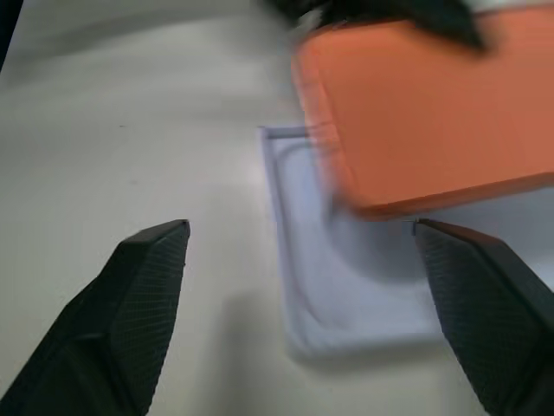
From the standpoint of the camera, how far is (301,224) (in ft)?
0.502

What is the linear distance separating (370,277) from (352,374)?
0.038 m

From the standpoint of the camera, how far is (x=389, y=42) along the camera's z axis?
5.03 inches

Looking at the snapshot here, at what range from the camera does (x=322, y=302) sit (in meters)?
0.134

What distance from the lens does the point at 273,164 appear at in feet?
0.556

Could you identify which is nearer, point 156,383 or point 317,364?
point 156,383

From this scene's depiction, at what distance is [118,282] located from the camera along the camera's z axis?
64mm

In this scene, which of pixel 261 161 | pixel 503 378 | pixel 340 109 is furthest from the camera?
pixel 261 161

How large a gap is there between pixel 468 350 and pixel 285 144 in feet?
0.415

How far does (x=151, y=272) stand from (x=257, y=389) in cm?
6.8

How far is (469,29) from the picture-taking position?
0.408 feet

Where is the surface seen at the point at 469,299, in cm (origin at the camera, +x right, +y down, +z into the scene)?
(4.2, 2.0, 7.3)

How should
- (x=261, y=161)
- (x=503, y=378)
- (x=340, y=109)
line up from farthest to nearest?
(x=261, y=161) → (x=340, y=109) → (x=503, y=378)

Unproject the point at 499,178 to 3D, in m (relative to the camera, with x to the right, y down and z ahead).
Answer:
(0.069, -0.009, 0.104)

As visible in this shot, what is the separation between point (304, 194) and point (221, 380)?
0.282 ft

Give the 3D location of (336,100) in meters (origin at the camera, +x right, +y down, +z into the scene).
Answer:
(0.022, -0.036, 0.117)

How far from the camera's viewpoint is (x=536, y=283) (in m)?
0.062

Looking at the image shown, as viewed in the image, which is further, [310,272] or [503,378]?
[310,272]

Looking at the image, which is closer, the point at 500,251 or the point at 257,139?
the point at 500,251

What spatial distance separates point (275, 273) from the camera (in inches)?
5.48

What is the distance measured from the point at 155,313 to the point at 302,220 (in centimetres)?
9.1

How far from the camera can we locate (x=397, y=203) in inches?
4.00

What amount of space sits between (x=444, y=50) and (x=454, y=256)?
0.288 ft
